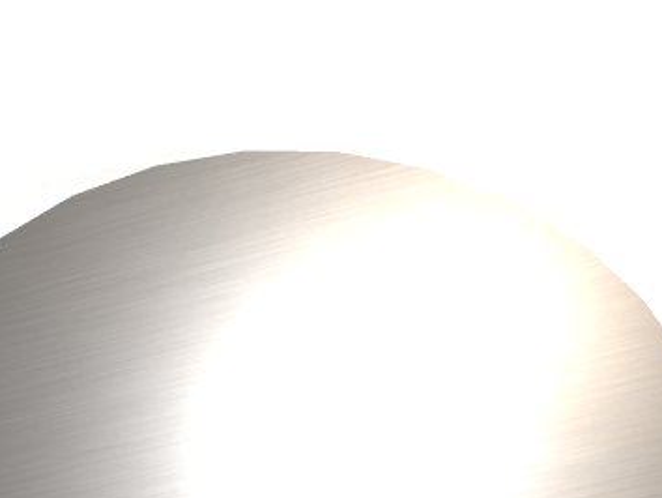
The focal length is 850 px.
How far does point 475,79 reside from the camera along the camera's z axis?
0.12 metres

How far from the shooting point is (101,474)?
0.14 metres

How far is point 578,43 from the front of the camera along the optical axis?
0.11m

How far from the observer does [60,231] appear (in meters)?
0.13

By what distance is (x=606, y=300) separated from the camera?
12.9 centimetres

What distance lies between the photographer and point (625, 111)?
0.12m

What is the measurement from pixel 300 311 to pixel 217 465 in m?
0.03

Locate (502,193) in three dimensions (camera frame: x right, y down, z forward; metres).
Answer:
(0.025, -0.008, 0.124)

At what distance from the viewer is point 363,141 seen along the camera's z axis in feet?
0.40

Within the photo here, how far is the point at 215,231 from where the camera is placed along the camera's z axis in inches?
4.95

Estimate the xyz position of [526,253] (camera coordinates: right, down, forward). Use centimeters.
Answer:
(2.9, 0.1, 12.7)
